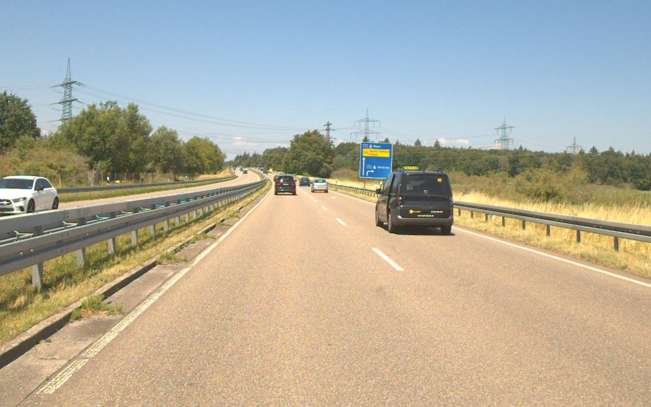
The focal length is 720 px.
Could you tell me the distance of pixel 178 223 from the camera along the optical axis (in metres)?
20.5

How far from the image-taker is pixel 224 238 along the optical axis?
689 inches

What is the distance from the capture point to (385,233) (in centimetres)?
1998

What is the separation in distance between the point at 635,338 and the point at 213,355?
4.13 metres

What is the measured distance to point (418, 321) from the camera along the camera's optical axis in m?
7.82

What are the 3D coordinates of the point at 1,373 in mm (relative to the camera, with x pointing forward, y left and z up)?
(5521, 2501, -1249)

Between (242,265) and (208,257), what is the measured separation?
1487mm

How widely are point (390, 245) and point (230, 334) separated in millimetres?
9498

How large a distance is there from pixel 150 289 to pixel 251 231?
33.7 feet

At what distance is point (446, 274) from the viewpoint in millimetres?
11593

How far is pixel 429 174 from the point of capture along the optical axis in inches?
871

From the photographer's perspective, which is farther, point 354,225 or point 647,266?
point 354,225

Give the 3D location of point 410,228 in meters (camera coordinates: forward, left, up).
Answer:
(21.82, -2.58, -0.72)

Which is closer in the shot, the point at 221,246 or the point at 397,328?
the point at 397,328

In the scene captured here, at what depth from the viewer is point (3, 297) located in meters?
7.93

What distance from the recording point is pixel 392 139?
7455 centimetres

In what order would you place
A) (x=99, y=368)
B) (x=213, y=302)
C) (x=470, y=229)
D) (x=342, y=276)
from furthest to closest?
(x=470, y=229) > (x=342, y=276) > (x=213, y=302) > (x=99, y=368)

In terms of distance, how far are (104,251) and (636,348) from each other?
910cm

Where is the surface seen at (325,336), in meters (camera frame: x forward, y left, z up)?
(7.04, 0.01, -1.23)

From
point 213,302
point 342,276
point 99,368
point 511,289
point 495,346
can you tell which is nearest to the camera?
point 99,368

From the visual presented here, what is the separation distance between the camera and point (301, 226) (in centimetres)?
2188

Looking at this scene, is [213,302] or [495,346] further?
[213,302]

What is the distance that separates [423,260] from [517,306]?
187 inches
